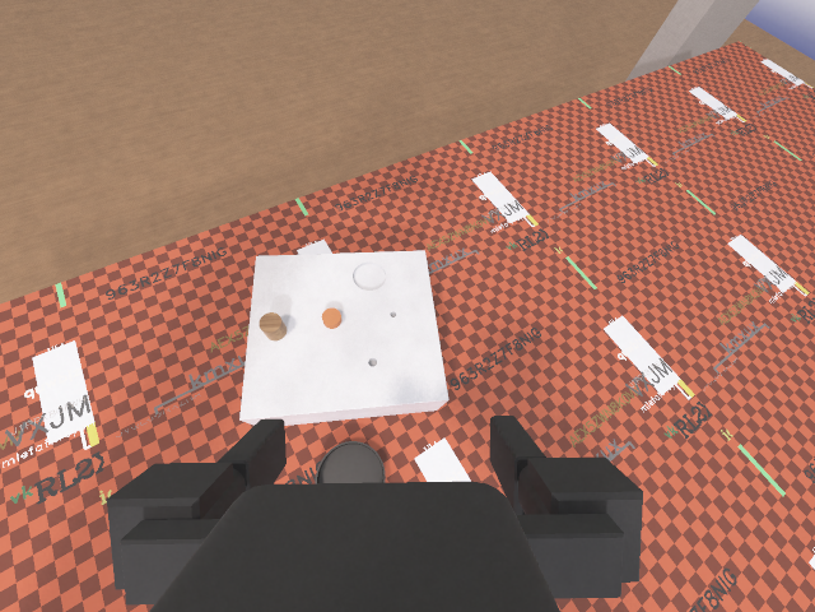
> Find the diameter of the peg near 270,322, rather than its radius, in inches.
About 0.7 inches
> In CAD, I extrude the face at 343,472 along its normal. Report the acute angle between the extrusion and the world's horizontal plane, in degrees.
About 90 deg
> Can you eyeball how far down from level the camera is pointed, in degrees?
About 64 deg
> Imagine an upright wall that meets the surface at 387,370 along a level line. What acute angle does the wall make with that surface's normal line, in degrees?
About 0 deg
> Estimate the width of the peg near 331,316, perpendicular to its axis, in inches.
About 0.6 inches
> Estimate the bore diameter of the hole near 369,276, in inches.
About 1.2 inches
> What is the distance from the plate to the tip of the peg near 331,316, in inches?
About 0.3 inches
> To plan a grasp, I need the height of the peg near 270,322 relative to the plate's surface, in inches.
About 0.7 inches
